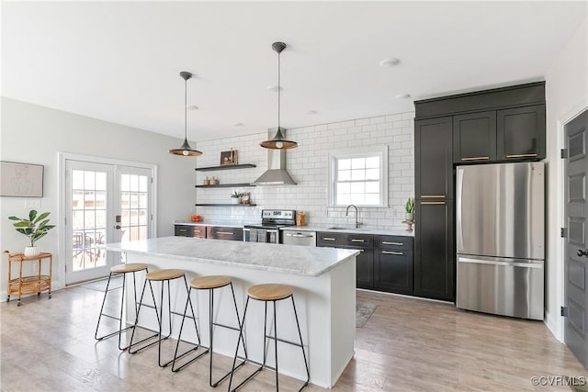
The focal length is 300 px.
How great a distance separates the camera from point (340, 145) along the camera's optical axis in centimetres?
529

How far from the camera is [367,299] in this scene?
410 centimetres

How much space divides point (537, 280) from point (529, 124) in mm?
1795

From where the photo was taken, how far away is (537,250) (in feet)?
10.9

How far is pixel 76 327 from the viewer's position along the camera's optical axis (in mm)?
3188

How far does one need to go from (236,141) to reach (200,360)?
468 cm

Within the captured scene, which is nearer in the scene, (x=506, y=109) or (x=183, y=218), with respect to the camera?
(x=506, y=109)

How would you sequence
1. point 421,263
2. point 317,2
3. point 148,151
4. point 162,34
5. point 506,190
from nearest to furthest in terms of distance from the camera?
1. point 317,2
2. point 162,34
3. point 506,190
4. point 421,263
5. point 148,151

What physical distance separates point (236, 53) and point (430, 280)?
3.66m

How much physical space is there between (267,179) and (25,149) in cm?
359

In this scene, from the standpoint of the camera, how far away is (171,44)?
105 inches

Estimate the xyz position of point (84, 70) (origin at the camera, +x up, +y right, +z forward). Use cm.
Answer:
(135, -224, 318)

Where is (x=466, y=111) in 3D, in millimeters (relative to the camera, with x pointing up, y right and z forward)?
(1085, 2211, 3803)

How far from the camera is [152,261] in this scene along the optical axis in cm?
317

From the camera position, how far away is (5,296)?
3.97 m

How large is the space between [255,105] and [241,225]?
8.29 feet

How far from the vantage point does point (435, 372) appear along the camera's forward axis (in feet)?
7.78

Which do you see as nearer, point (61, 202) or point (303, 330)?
point (303, 330)

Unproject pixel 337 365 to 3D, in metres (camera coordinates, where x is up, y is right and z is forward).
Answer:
(-1.33, 0.34, 2.31)

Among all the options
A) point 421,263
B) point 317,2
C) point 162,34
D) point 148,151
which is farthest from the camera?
point 148,151

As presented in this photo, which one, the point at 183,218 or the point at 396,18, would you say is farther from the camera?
the point at 183,218

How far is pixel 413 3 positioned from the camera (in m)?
2.12

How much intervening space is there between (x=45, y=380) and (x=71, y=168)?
11.3 feet
